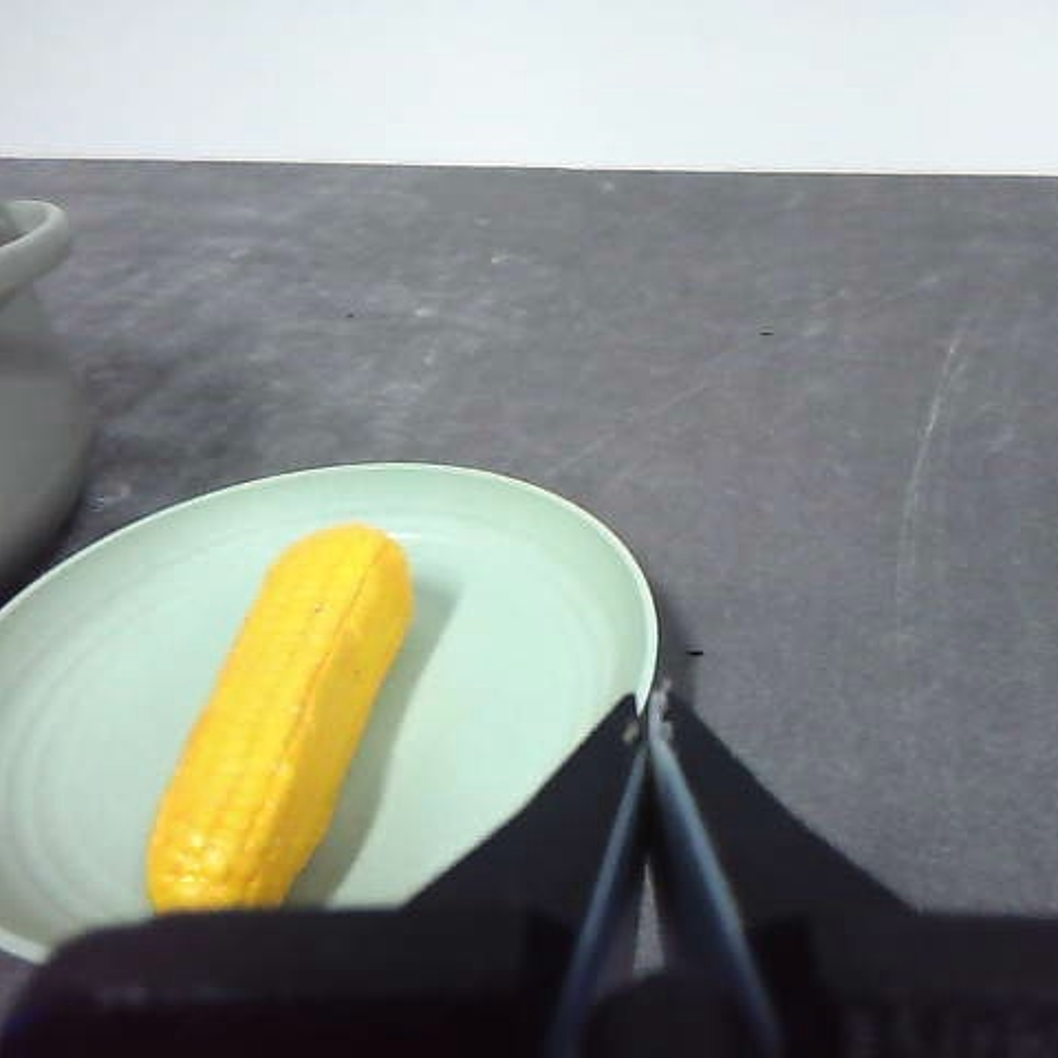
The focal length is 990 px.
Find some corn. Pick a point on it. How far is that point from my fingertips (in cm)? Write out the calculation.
Where the fingertips would meet: at (649, 717), depth ≈ 13.4 cm
Corn: at (287, 715), depth ≈ 24.6 cm
Forward = object depth - fingertip depth = 24.6 - 13.4 = 11.2 cm
Right of the fingertips ≈ -9.0 cm
Down from the fingertips ≈ 2.1 cm
Total distance = √(forward² + right² + down²) = √(11.2² + (-9.0)² + 2.1²) = 14.5 cm
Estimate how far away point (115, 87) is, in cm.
79.7
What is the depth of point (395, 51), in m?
0.75
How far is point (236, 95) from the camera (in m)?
0.79
